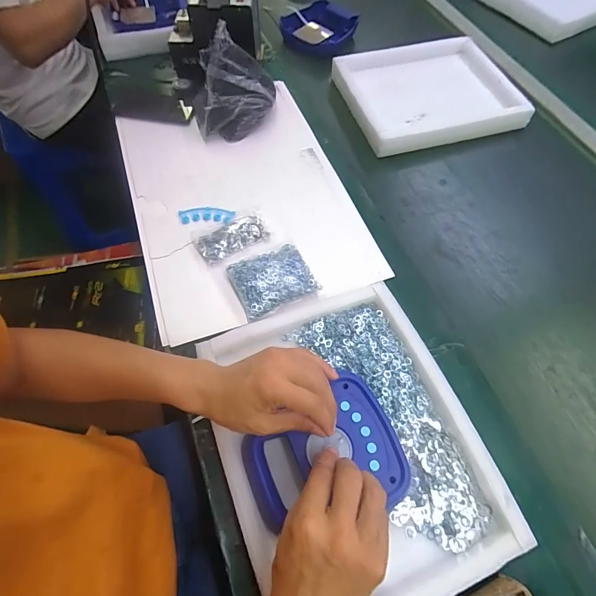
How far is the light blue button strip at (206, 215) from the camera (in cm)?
61.6
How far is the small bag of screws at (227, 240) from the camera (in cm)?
58.9
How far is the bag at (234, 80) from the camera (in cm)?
67.9
